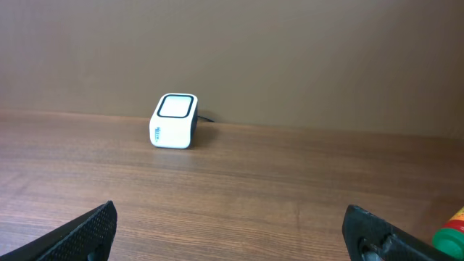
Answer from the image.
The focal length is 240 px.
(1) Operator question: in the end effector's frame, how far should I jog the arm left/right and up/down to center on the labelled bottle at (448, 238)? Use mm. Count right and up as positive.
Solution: 252, -155
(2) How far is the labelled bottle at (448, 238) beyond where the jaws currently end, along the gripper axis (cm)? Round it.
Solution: 12
